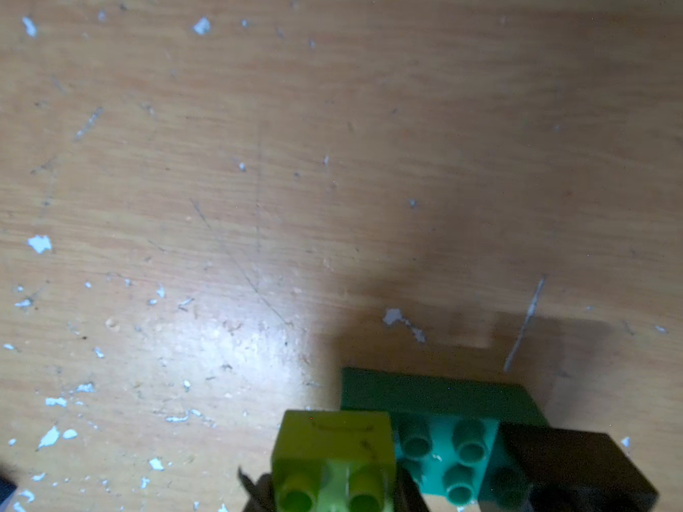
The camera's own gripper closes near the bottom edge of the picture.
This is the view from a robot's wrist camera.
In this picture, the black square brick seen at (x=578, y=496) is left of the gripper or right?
right

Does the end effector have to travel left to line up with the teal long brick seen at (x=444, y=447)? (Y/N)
N

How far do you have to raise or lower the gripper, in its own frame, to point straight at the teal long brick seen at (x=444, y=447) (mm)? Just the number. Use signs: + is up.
4

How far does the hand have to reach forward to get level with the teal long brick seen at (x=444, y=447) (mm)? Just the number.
11

